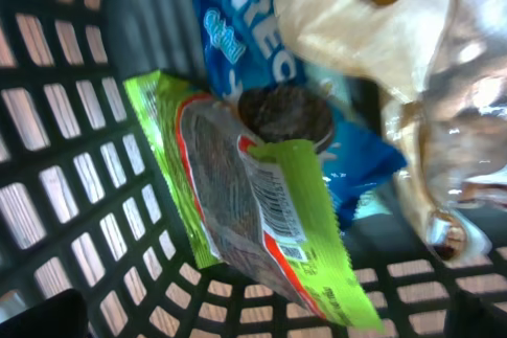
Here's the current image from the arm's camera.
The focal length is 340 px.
lateral and vertical gripper move to the blue Oreo biscuit pack at (353, 163) ... right by 0.05 metres, up by 0.00 metres
the blue Oreo biscuit pack at (353, 163) forward distance from tips along the tool axis ... 0.10 metres
